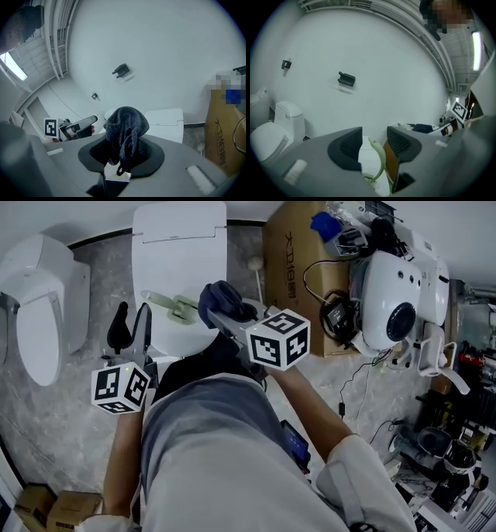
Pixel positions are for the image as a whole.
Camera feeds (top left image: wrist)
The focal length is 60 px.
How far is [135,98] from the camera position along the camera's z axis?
85.4 cm

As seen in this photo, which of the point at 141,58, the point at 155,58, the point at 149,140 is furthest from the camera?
the point at 141,58

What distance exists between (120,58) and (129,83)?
12.30 inches

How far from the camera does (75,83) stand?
202.8 centimetres

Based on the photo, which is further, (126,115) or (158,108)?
(158,108)

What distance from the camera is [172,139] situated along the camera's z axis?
299 millimetres

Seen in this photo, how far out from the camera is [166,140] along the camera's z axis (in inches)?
2.32

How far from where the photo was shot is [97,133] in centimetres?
155.9

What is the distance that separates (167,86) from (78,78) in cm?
220.7

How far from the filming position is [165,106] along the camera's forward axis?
2.146ft

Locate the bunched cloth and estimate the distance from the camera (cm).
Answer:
(125,125), 8.5 cm

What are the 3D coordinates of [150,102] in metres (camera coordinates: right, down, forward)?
(0.356, 0.053, 0.756)

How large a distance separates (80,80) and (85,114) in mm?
1347

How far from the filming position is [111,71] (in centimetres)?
80.7

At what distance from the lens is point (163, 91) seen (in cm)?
57.3

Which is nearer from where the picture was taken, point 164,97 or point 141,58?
point 141,58

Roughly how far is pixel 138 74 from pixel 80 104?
2445mm

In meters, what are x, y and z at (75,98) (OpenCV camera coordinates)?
(-1.877, -0.027, 2.052)
